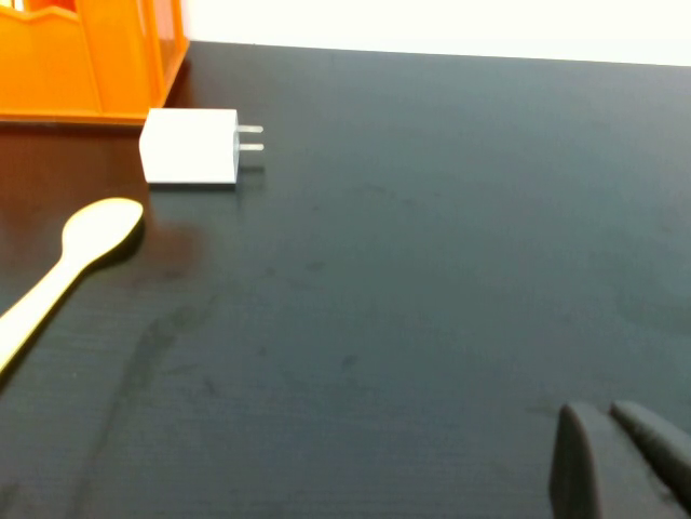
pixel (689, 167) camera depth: 0.42 metres
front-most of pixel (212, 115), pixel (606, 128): pixel (212, 115)
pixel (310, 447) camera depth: 0.26 metres
